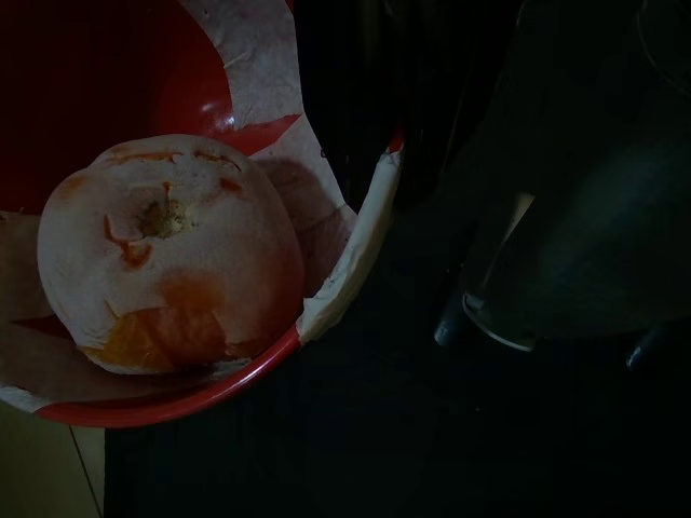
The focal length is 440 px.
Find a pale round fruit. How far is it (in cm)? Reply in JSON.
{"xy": [171, 269], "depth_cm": 10.4}
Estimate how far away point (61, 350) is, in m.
0.119
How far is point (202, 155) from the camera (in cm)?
11.7
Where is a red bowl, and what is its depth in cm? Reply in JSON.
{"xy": [168, 89], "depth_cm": 15.9}
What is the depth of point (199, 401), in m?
0.092
